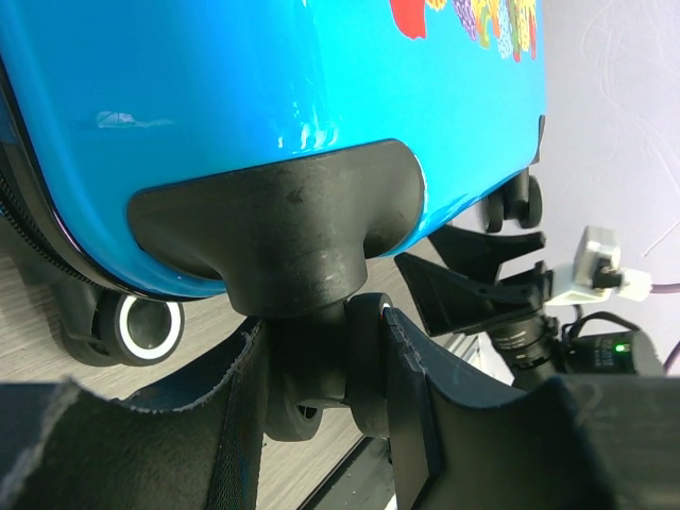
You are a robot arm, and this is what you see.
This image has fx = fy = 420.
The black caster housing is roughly 4.2 centimeters across.
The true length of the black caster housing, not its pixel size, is 8.5 centimeters.
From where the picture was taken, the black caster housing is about 11.0 centimeters away.
